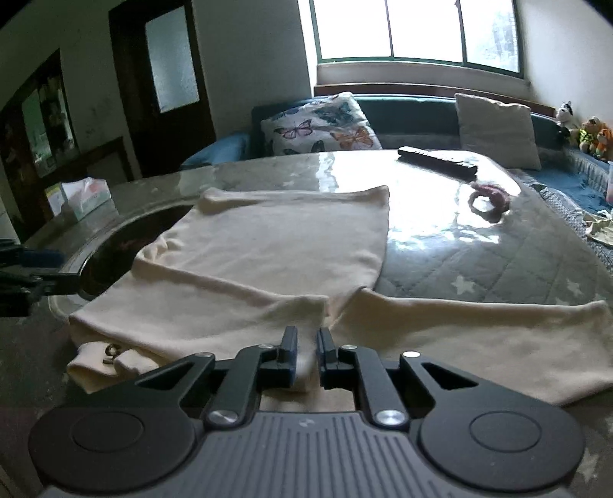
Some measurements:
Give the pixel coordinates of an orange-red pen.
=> This photo doesn't show any orange-red pen.
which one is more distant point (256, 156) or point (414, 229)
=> My answer is point (256, 156).
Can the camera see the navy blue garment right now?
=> Nope
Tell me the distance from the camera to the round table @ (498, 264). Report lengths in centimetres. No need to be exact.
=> 23 cm or so.
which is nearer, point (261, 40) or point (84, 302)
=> Point (84, 302) is closer.
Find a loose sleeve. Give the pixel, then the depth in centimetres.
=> (478, 326), 17 cm
